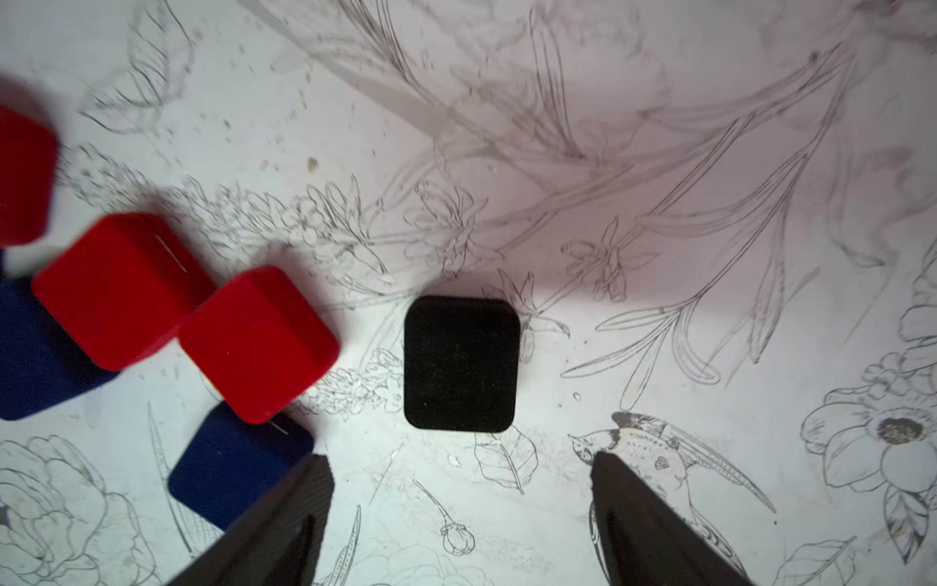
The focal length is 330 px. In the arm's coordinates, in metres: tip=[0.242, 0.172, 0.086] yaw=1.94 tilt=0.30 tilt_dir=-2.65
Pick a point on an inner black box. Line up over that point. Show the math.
Inner black box: pixel (460, 332)
Where the gripper would land: (466, 382)
Gap right in the image ≈ -0.003 m
Gap up in the image ≈ 0.023 m
Image right, in the arm's axes = (cos(yaw), sin(yaw)) = (cos(1.94), sin(1.94)) = (-0.361, 0.933)
Image up, in the arm's axes = (-sin(yaw), cos(yaw)) = (-0.933, -0.361)
Move = gap right × image right + gap up × image up = -0.003 × (-0.361, 0.933) + 0.023 × (-0.933, -0.361) = (-0.020, -0.011) m
New position = tip + move = (0.242, 0.172) + (-0.020, -0.011) = (0.222, 0.161) m
Distance to move = √((-0.020)² + (-0.011)²) = 0.023 m
Lined up before moving (within 0.02 m)? 0.023 ≥ 0.02, so no
